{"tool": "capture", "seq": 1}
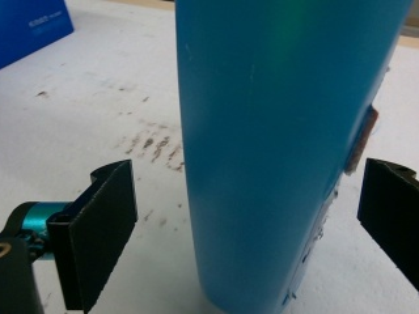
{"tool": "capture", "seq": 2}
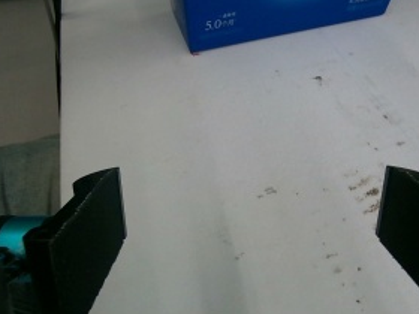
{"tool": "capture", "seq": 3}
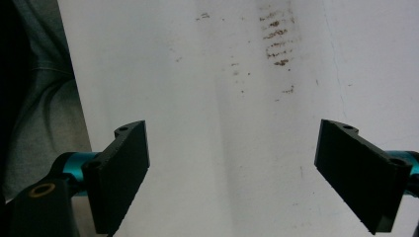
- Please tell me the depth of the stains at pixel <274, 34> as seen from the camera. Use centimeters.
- Estimated at 25 centimetres.
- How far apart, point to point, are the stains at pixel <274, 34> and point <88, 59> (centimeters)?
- The distance is about 22 centimetres.
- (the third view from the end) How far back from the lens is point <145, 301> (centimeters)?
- Depth: 14 centimetres.
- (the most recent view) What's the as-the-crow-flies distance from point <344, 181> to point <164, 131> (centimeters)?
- About 20 centimetres apart.
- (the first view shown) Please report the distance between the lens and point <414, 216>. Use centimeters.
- About 7 centimetres from the camera.
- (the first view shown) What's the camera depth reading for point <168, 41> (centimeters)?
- I'd estimate 36 centimetres.
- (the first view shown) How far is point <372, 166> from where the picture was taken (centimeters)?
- 9 centimetres, roughly.
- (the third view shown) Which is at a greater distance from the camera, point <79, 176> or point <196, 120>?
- Point <196, 120> is further.
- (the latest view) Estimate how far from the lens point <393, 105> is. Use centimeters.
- It's roughly 26 centimetres from the lens.
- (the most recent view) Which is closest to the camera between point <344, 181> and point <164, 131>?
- It looks like point <344, 181> is nearer.
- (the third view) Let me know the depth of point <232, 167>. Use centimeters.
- Approximately 26 centimetres.
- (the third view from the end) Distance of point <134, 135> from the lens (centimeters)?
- Point <134, 135> sits about 23 centimetres away.
